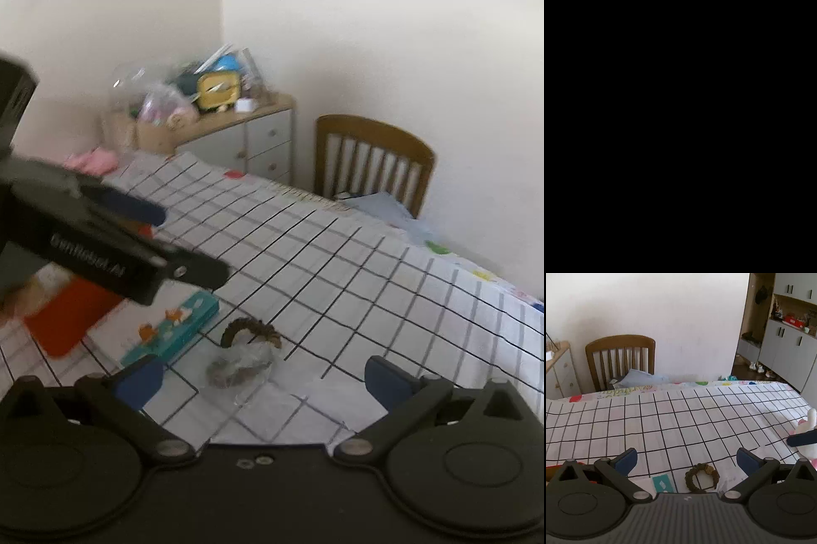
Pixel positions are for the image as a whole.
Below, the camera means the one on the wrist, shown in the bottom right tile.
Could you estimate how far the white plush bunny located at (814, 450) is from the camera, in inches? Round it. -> That's 9 inches.
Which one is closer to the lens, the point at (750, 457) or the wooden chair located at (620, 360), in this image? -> Closer: the point at (750, 457)
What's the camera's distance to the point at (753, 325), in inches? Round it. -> Around 99 inches.
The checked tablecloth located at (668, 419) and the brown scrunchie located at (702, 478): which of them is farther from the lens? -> My answer is the checked tablecloth.
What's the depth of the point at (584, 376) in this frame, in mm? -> I'd say 948 millimetres.
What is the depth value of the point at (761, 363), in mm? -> Close to 2363 millimetres.
